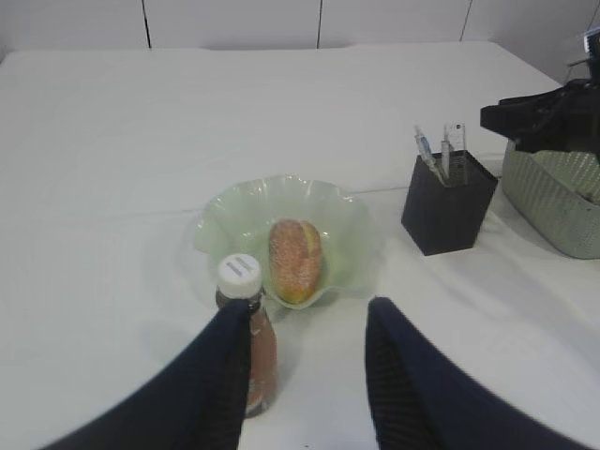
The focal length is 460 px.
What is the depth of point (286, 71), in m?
1.04
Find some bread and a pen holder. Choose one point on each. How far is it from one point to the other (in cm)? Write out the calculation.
Bread: at (294, 241), depth ≈ 50.8 cm
Pen holder: at (444, 213), depth ≈ 55.3 cm
Difference in the image plane ≈ 18.1 cm
Depth difference = 55.3 − 50.8 = 4.5 cm
Distance = √(difference in the image plane² + depth difference²) = √(18.1² + 4.5²) = 18.7 cm
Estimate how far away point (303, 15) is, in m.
1.11
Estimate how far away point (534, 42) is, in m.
1.32
